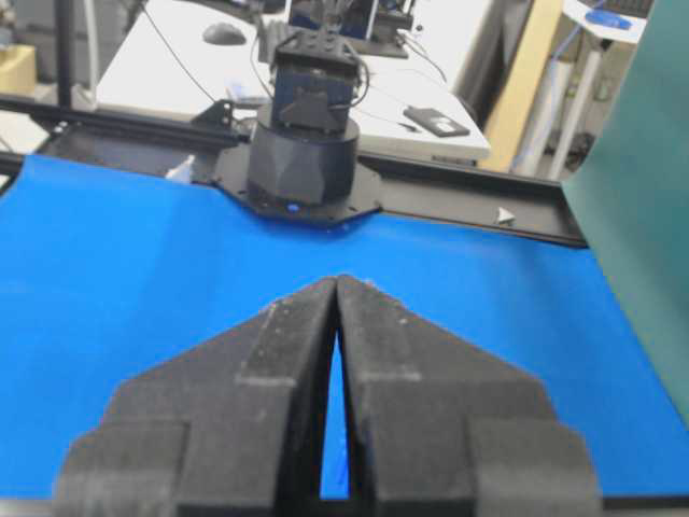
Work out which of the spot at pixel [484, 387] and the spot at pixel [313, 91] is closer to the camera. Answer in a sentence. Checking the spot at pixel [484, 387] against the spot at pixel [313, 91], the one with less depth is the spot at pixel [484, 387].
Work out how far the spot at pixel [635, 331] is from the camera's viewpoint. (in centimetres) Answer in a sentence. The depth at the spot at pixel [635, 331] is 70.5 centimetres.
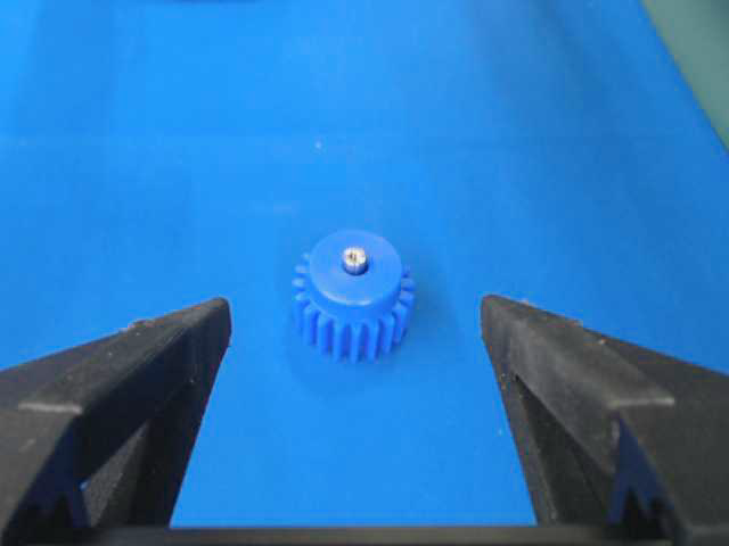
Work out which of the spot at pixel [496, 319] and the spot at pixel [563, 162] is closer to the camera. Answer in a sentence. Checking the spot at pixel [496, 319] against the spot at pixel [563, 162], the one with less depth is the spot at pixel [496, 319].
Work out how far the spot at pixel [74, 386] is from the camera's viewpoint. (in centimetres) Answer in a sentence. The depth at the spot at pixel [74, 386] is 9.3 centimetres.
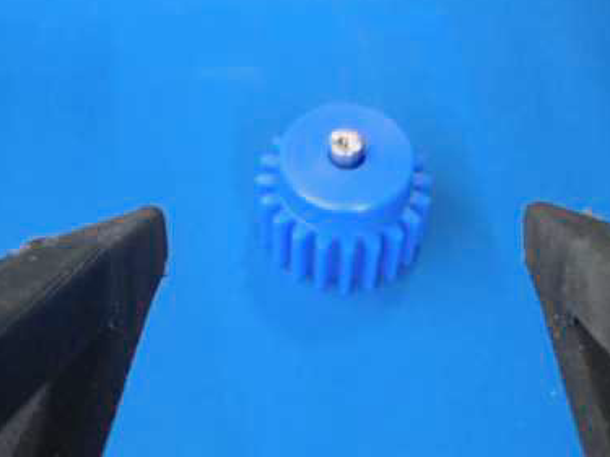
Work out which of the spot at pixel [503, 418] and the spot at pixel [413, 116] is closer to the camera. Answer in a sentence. Checking the spot at pixel [503, 418] against the spot at pixel [413, 116], the one with less depth is the spot at pixel [503, 418].
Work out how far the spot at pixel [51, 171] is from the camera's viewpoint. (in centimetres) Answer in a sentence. The depth at the spot at pixel [51, 171] is 41.6 centimetres.
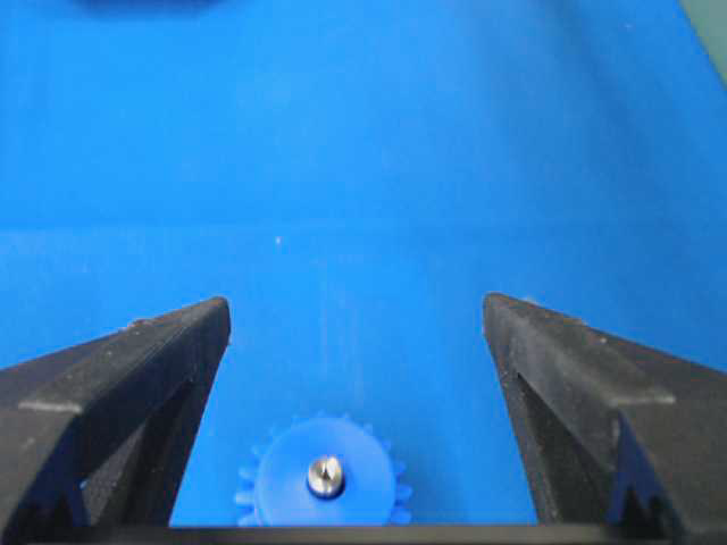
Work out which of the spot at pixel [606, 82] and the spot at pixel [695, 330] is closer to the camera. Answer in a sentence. Checking the spot at pixel [606, 82] against the spot at pixel [695, 330], the one with less depth is the spot at pixel [695, 330].
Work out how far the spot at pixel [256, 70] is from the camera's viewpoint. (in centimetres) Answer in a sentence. The depth at the spot at pixel [256, 70] is 42.0 centimetres.
